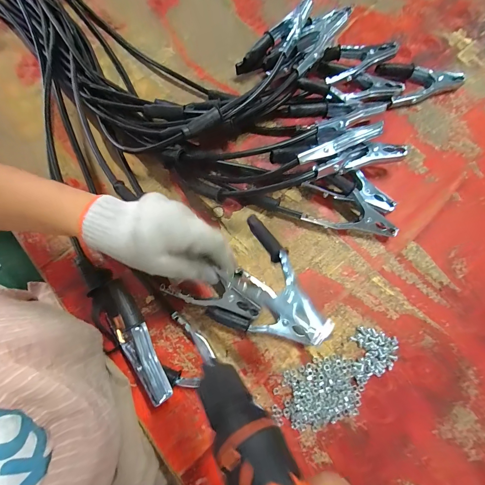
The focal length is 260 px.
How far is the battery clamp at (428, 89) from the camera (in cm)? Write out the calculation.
Endpoints: (375, 73), (465, 77)
True size ≈ 15.6 cm
Apparent size = √((465 − 375)² + (77 − 73)²) = 90 px
Distance = focal length × true size ÷ apparent size = 260 × 15.6 ÷ 90 = 45.1 cm
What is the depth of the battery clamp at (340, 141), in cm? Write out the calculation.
Endpoints: (298, 160), (383, 124)
True size ≈ 12.8 cm
Apparent size = √((383 − 298)² + (160 − 124)²) = 92 px
Distance = focal length × true size ÷ apparent size = 260 × 12.8 ÷ 92 = 36.2 cm
